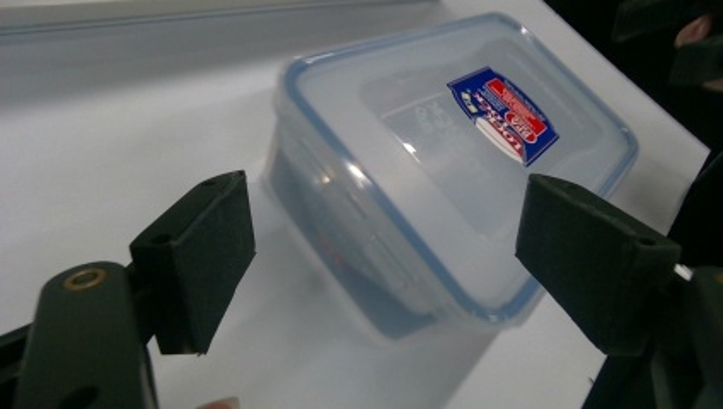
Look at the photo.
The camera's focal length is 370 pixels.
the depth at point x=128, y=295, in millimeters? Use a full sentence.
The estimated depth of point x=128, y=295 from the camera is 66 mm.
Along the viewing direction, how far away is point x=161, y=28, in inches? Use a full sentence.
The camera sees point x=161, y=28 at a depth of 8.3 in.
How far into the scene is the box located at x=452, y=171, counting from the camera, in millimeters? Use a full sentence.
In camera coordinates, the box located at x=452, y=171 has a depth of 138 mm.
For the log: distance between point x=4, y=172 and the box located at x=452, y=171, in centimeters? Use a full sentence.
Point x=4, y=172 and the box located at x=452, y=171 are 17.2 cm apart.
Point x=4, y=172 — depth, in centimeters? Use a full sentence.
Relative to the camera, point x=4, y=172 sits at a depth of 14.2 cm.
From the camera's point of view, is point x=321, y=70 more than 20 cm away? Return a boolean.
False
